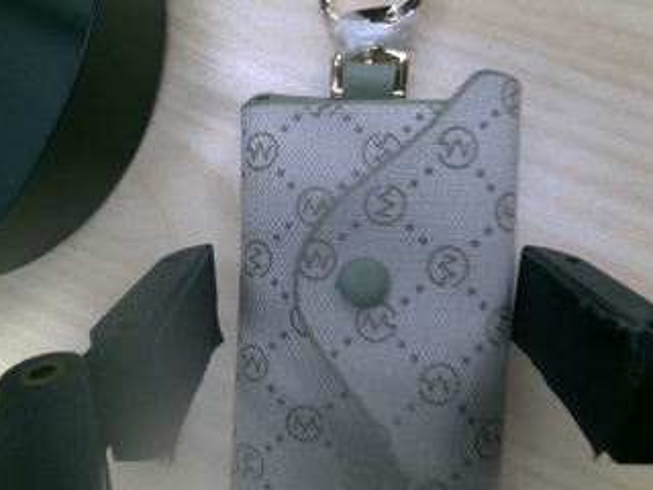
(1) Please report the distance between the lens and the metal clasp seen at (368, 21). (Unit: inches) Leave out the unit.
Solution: 4.2
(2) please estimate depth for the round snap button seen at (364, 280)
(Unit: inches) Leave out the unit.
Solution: 3.5
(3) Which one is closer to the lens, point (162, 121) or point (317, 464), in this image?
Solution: point (317, 464)
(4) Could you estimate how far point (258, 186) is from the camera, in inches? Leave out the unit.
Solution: 3.9
